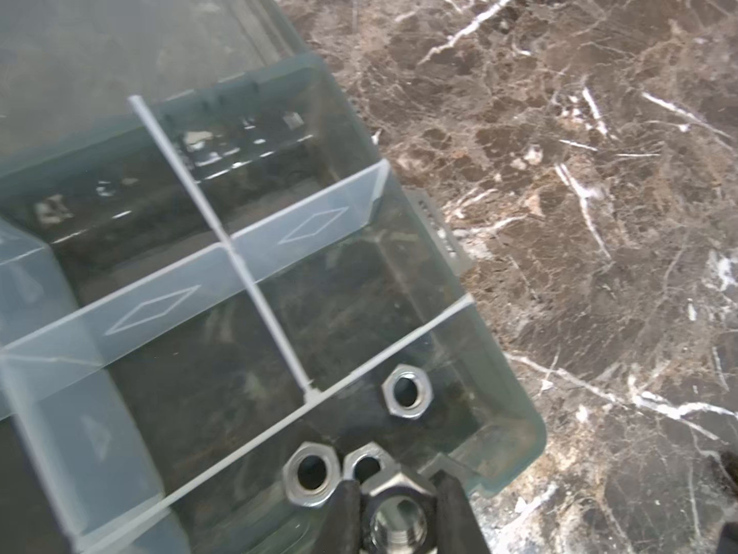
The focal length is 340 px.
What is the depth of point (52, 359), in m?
0.12
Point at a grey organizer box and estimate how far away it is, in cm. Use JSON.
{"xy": [181, 347], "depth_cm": 16.4}
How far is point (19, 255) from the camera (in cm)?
13.6
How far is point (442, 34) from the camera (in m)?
0.24
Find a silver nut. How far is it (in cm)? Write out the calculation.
Position in the image: (307, 493)
Endpoints: (282, 477), (340, 471)
Size in the image = √((340 − 282)² + (477 − 471)²) = 58 px
Physical size ≈ 2.5 cm
Distance from the camera = focal length × physical size / size in the image = 340 × 2.5 / 58 = 14.7 cm
